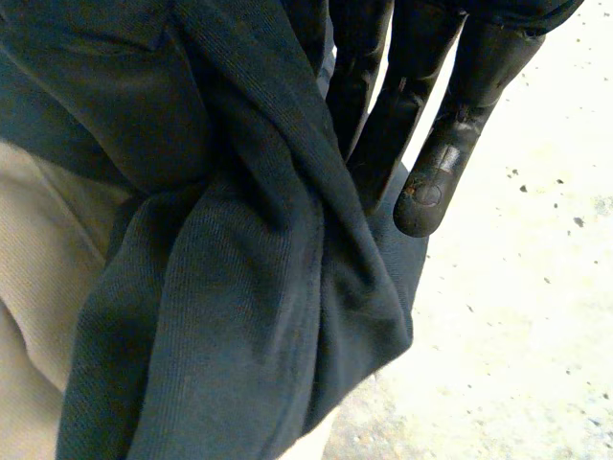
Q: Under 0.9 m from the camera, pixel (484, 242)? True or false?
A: true
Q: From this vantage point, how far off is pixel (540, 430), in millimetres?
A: 502 mm
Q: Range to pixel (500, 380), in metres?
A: 0.508 m
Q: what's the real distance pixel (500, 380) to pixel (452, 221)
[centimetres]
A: 22.8 cm
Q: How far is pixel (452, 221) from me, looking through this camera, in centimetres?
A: 49.7 cm
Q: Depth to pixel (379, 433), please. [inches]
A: 22.6 in
